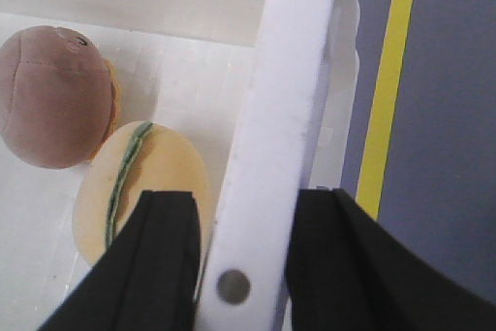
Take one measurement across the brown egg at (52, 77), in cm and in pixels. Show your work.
Physical size ≈ 9.1 cm
Endpoints: (52, 27), (52, 167)
Size in pixels = 167 − 27 = 140 px
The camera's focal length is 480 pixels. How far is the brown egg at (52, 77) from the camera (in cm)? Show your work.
Depth = focal length × physical size / size in pixels = 480 × 9.1 / 140 = 31.2 cm
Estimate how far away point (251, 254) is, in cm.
8.7
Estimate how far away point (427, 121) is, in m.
1.127
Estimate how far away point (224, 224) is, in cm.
8.9
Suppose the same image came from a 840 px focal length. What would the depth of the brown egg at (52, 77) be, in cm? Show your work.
Depth = focal length × physical size / size in pixels = 840 × 9.1 / 140 = 54.6 cm
